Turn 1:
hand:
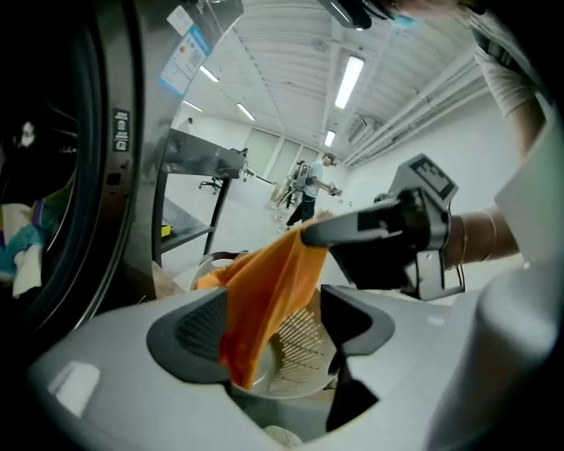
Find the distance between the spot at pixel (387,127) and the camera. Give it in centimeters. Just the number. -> 170.6
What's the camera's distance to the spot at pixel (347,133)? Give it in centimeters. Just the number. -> 321.9
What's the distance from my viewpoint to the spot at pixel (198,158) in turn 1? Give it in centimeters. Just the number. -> 44.1
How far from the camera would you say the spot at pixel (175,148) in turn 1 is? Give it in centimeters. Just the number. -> 33.0
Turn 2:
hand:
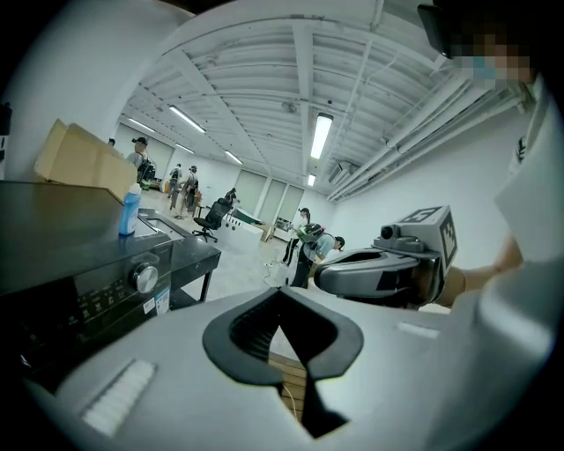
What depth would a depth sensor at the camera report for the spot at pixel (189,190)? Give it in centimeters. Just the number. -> 321.8
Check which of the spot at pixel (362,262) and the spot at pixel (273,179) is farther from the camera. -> spot at pixel (273,179)
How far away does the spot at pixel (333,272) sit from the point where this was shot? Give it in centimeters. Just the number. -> 11.0
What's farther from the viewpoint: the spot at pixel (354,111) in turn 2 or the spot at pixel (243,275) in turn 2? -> spot at pixel (243,275) in turn 2
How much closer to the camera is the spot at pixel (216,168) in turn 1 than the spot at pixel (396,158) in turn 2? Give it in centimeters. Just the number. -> 73.4
